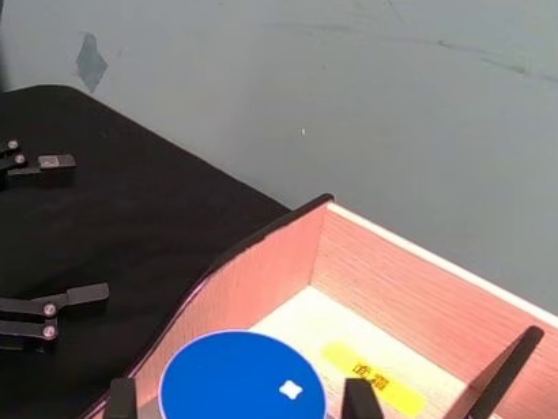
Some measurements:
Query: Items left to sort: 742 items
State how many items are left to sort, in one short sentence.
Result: There are 742 items left to sort.
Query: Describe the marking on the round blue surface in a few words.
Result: A small white blotch
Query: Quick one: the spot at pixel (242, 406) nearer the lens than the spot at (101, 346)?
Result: yes
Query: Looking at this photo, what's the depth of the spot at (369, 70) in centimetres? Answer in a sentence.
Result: The depth is 41.7cm.
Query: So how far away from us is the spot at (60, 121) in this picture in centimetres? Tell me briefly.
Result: Depth: 61.6cm.
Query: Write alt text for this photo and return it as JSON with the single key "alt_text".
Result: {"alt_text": "A round blue object held over an open wooden box with a yellow label inside, next to a black surface and a grey backdrop."}
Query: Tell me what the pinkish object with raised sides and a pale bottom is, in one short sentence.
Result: It is an open wooden box or drawer.
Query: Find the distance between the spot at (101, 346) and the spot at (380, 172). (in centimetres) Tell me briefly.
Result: About 25.3cm.
